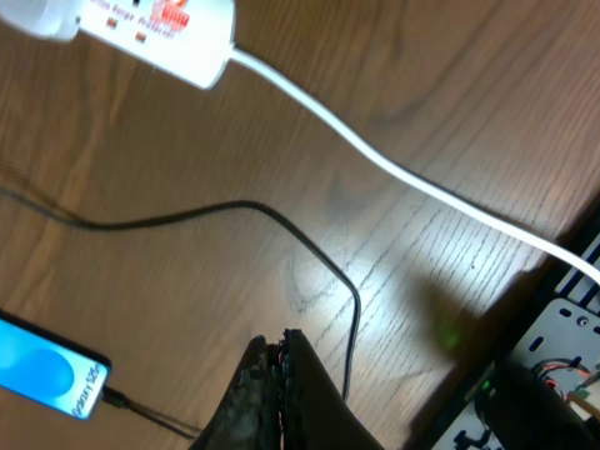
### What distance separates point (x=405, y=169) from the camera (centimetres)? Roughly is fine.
34 cm from the camera.

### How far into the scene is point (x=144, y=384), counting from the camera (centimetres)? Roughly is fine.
Somewhere near 39 cm.

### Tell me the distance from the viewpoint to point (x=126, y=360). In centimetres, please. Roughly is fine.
The camera is 38 cm from point (x=126, y=360).

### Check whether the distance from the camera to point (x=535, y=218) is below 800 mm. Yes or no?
Yes

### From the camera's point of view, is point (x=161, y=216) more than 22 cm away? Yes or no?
Yes

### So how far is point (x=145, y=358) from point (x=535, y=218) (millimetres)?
About 372 mm.

